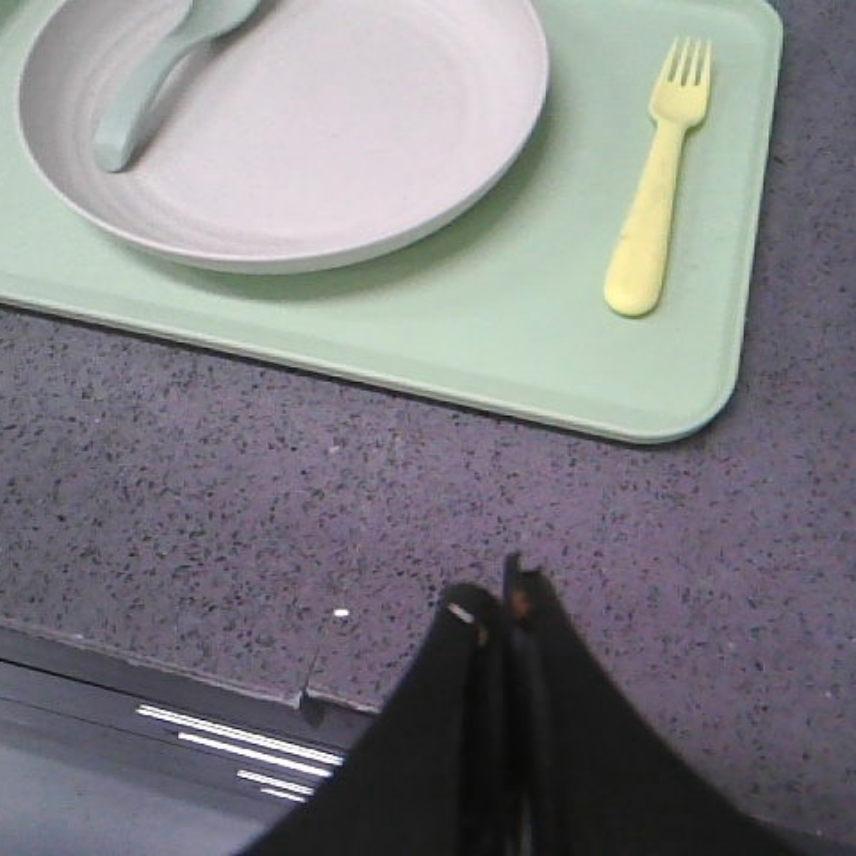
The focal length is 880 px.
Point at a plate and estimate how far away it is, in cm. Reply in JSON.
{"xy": [302, 134], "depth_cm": 39.9}
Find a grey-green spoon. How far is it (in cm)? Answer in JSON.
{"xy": [161, 81], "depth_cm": 39.1}
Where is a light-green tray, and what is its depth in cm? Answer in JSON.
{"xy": [452, 346], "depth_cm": 34.1}
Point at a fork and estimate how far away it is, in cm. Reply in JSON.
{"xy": [653, 177], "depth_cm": 37.9}
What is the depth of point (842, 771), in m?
0.263
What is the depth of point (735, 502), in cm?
30.8
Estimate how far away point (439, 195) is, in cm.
38.0
